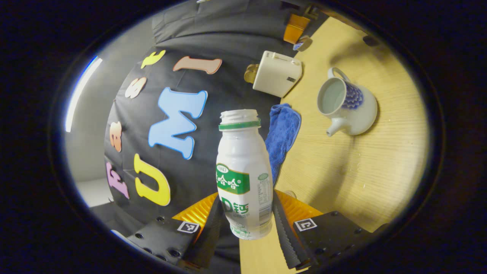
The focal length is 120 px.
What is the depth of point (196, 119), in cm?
55.7
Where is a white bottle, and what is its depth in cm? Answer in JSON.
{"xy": [243, 175], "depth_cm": 9.6}
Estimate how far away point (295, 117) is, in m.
0.371
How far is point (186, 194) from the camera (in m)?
0.531
